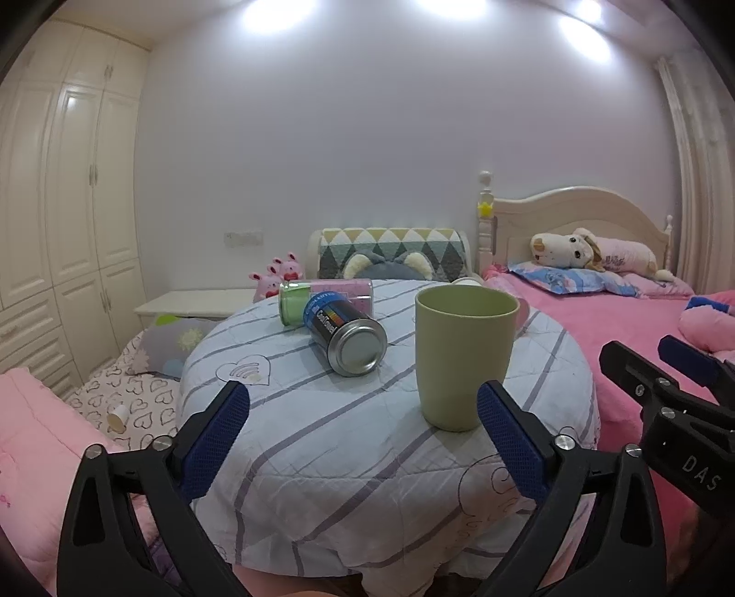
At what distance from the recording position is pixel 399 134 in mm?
1192

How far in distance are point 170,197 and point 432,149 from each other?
1.551m

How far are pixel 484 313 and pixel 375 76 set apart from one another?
1.433 meters

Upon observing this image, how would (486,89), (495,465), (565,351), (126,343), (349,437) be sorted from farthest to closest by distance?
(126,343) → (486,89) → (565,351) → (349,437) → (495,465)

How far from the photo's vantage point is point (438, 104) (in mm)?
1115

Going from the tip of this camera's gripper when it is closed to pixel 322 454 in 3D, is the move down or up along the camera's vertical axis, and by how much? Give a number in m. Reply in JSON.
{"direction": "down", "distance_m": 0.073}

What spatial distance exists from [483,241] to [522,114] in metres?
0.765

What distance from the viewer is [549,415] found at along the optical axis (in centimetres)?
18.6

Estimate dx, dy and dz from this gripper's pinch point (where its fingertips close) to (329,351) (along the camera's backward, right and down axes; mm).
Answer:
(-134, -30, 12)

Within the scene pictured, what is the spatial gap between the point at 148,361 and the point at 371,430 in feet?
3.947

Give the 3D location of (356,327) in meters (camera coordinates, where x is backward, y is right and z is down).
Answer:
(-0.266, -0.005, 0.024)

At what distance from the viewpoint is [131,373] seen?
0.935 metres

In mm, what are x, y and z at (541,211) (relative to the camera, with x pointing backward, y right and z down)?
(-1199, 936, -466)

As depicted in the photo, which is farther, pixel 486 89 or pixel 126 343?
pixel 126 343

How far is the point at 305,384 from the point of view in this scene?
10.31 inches

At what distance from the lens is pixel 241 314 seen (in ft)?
1.501

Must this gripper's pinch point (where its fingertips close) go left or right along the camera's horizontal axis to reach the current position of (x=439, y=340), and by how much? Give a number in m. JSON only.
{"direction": "right", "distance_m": 0.050}

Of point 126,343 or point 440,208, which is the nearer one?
point 440,208

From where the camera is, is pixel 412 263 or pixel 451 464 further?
pixel 412 263

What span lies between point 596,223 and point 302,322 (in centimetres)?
168.2

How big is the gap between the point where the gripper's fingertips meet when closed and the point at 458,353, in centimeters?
7.2

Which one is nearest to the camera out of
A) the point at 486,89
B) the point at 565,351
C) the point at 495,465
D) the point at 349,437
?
the point at 495,465

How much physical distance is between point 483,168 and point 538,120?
48.1cm

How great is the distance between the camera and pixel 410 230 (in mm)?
1271

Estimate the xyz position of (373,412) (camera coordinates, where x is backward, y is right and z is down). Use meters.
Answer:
(-0.223, 0.010, 0.091)

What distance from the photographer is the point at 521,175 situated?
3.896 feet

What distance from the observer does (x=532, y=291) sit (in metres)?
0.999
